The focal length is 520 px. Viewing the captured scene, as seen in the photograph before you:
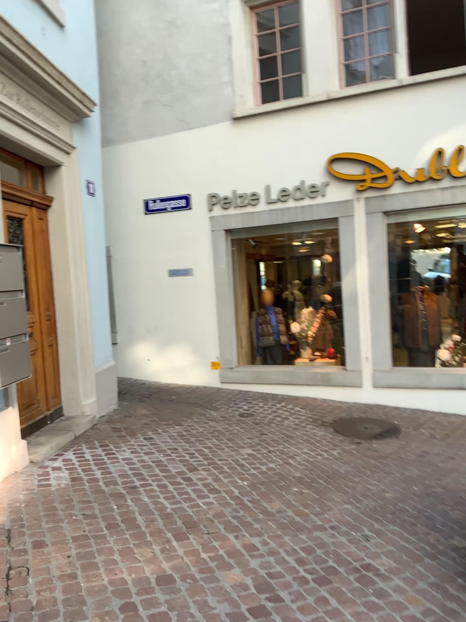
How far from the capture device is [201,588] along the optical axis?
8.18 ft

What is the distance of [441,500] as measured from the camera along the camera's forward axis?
376 cm

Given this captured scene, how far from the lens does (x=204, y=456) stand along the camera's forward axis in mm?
4383

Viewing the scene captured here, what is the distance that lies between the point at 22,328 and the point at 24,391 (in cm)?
121

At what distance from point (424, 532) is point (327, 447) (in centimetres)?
167

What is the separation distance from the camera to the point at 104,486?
364 cm

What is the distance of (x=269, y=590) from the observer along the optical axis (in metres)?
2.51

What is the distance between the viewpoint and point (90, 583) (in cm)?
248

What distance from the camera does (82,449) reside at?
4348 mm

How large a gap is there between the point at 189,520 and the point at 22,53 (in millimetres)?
3675

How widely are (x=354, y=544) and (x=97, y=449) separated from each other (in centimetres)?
230

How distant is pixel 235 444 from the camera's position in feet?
15.6

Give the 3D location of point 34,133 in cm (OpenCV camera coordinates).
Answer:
(-167, -147, 435)

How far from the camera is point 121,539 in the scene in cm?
291

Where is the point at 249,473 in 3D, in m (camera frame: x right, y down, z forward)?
(0.13, 1.28, 4.05)

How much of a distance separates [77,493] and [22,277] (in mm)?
1522

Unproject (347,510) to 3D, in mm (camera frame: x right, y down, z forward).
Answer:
(757, 1345, 3482)
